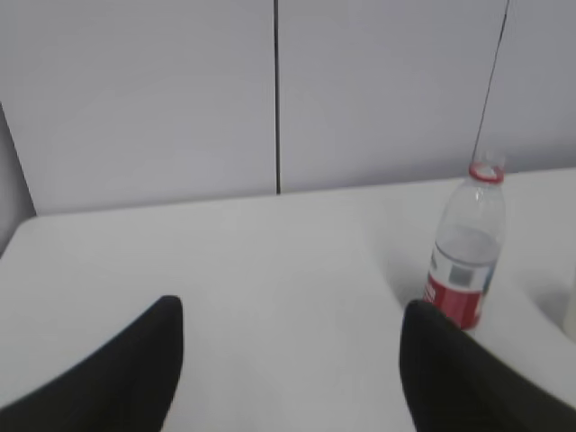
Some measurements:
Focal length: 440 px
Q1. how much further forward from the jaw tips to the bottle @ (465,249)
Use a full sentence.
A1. The approach depth from the fingertips to the bottle @ (465,249) is about 24.6 cm.

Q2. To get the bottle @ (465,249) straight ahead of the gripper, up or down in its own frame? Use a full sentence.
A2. To aim directly at the bottle @ (465,249), the end effector must shift, in its own frame, down.

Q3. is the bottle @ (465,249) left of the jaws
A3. No

